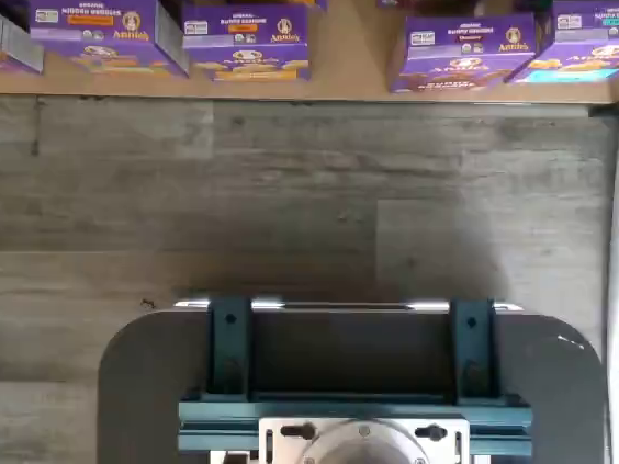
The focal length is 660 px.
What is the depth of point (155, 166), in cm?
101.0
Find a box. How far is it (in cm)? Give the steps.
Location: (256, 42)
Opposite edges: (184, 44), (306, 42)
Span in the image = √((306 - 184)² + (44 - 42)²) = 122 px
True span ≈ 13.5 cm
Depth = focal length × true span / span in the image = 660 × 13.5 / 122 = 73.0 cm
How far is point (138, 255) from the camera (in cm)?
101.1
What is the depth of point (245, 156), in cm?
100.5
